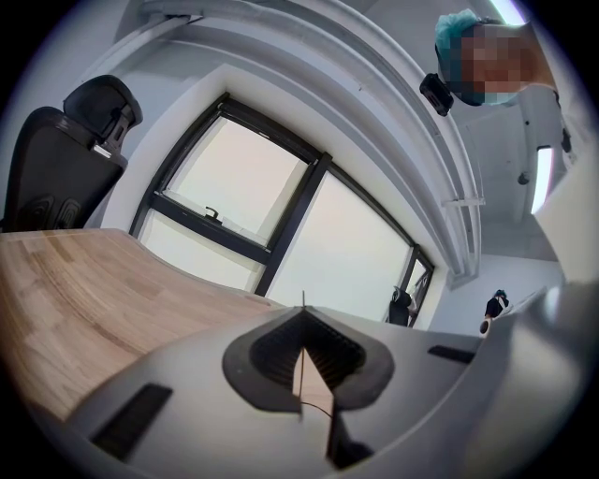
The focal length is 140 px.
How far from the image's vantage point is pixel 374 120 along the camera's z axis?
27.82 inches

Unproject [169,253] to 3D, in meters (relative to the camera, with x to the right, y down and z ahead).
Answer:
(-0.781, 0.083, 0.669)

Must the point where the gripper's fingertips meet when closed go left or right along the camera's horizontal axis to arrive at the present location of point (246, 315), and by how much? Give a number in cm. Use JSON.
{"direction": "left", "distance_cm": 17.2}

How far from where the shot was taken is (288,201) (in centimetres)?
94.2

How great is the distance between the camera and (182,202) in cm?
69.8

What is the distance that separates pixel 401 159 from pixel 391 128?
290mm

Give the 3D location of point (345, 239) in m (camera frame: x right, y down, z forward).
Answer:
(0.386, -0.002, 1.158)

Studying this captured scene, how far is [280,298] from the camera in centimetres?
97.2

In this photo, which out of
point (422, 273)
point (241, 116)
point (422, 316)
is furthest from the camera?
point (422, 273)

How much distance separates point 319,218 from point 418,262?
71.38 inches

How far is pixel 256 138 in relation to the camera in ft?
2.733

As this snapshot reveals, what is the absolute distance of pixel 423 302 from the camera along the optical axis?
172.9cm

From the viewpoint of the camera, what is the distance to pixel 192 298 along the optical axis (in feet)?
1.026

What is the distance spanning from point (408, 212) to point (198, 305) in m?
1.523

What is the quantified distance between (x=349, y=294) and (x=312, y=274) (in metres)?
0.458

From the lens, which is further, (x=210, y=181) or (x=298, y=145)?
(x=298, y=145)

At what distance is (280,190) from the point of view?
92.3 centimetres

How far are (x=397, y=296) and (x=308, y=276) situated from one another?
2.533 feet

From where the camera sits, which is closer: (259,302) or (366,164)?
(259,302)

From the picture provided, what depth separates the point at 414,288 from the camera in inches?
73.76

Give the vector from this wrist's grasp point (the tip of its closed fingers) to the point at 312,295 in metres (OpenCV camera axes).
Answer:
(0.087, 0.386, 0.952)

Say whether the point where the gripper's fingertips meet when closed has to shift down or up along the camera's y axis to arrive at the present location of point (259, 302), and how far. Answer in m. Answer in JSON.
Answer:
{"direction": "down", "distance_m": 0.201}

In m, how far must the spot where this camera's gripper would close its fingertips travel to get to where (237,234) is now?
0.807

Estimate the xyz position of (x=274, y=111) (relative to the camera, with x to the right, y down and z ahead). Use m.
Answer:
(-0.169, -0.852, 0.743)

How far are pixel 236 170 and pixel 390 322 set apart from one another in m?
1.537

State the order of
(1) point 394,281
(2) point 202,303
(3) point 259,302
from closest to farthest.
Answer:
1. (2) point 202,303
2. (3) point 259,302
3. (1) point 394,281

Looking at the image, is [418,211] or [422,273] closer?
[418,211]
